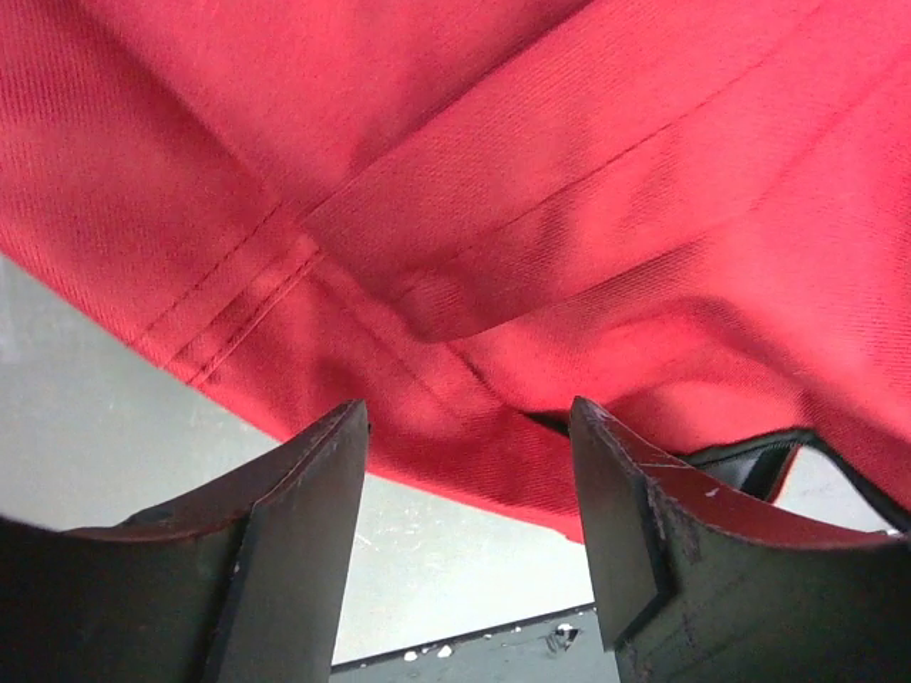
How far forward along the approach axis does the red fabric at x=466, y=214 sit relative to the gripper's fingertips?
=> approx. 0.8in
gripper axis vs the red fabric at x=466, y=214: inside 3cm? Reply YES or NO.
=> NO
